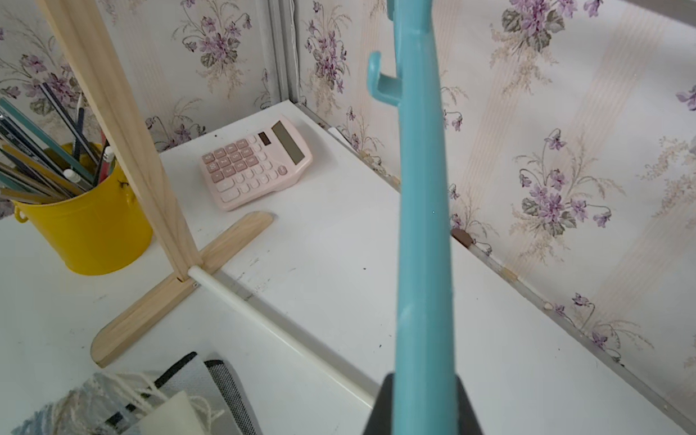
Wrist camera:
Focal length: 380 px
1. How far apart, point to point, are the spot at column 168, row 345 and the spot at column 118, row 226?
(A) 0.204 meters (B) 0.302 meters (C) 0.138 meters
(C) 0.138 meters
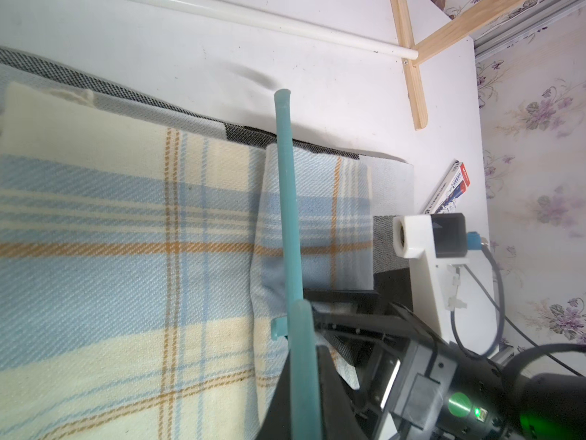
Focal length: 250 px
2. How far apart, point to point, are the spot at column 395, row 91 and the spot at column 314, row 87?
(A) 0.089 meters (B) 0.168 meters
(B) 0.168 meters
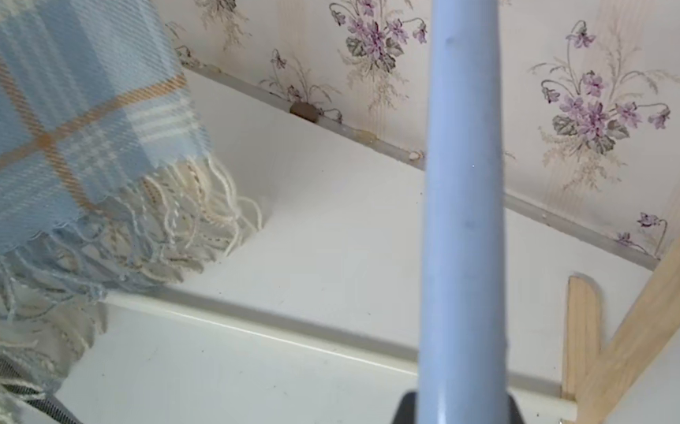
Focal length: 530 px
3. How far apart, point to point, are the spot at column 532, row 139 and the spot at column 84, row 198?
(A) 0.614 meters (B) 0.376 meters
(B) 0.376 meters
